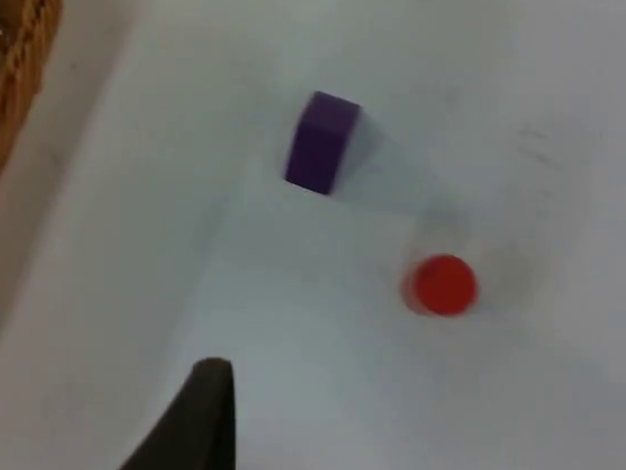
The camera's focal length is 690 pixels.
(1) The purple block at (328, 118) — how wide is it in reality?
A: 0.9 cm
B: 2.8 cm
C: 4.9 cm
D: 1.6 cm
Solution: B
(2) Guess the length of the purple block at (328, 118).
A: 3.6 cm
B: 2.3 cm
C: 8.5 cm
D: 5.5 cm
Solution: D
